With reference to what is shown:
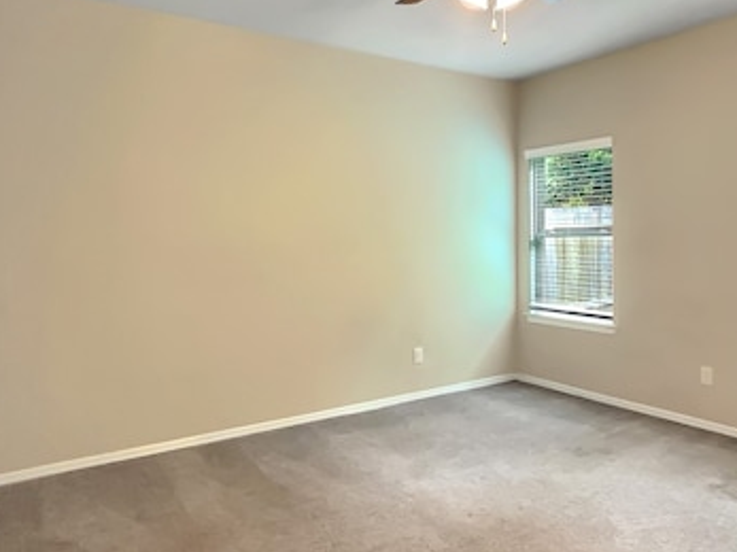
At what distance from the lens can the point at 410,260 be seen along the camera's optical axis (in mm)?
4916

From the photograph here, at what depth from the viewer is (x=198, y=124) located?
4.01 metres

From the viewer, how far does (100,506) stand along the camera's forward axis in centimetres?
314

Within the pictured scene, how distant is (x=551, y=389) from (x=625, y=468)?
5.80 feet

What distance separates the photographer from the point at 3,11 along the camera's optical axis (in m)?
3.46

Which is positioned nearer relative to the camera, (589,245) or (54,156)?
(54,156)

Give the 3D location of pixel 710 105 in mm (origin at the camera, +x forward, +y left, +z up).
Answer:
(3921, -2253, 1118)

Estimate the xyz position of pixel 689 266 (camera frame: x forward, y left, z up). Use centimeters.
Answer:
(409, -222, 6)

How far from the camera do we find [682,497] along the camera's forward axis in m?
2.94

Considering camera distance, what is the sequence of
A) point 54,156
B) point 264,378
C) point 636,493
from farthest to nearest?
point 264,378 > point 54,156 > point 636,493

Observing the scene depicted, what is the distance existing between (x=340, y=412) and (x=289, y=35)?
8.82ft

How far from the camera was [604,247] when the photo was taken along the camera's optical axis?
15.7ft

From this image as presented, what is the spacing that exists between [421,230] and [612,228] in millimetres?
1488

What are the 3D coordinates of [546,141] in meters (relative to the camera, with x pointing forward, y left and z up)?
(5.18, -1.54, 1.14)

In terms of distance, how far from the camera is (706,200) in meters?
3.97

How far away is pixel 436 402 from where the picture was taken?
15.9 ft

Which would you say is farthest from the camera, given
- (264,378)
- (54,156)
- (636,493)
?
(264,378)

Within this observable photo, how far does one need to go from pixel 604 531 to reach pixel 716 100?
2.87 metres

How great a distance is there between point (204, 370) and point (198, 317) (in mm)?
351

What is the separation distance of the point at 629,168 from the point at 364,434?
2.74 m

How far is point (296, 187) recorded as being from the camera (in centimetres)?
438

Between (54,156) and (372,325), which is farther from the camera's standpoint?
(372,325)
